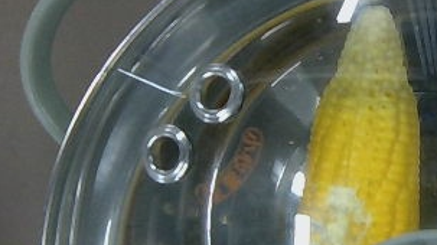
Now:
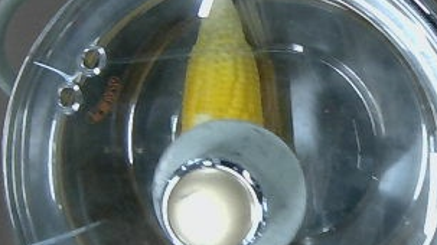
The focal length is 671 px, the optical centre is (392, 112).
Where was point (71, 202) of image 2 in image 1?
out of view
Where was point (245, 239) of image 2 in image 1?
out of view
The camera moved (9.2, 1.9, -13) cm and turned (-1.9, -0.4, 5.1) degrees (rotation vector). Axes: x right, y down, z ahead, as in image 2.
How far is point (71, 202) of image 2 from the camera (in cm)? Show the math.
Match in image 1: out of view, so can't triangulate
Depth ≈ 36.3 cm
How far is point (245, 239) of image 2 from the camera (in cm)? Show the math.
Match in image 1: out of view, so can't triangulate
Depth ≈ 28.1 cm
